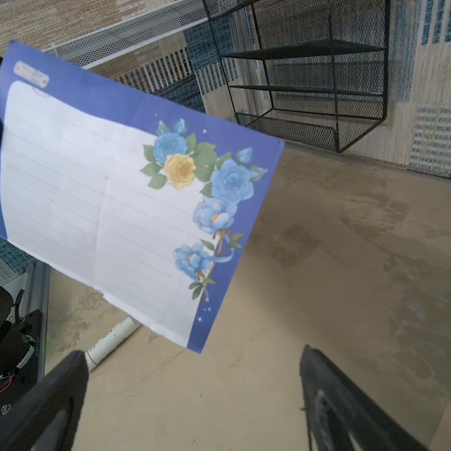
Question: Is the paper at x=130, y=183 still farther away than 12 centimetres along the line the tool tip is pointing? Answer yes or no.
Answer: no

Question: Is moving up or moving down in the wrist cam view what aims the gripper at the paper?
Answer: up

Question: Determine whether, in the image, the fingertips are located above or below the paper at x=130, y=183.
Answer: below

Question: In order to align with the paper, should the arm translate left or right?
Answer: left

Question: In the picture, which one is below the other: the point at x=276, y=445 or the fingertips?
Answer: the point at x=276, y=445

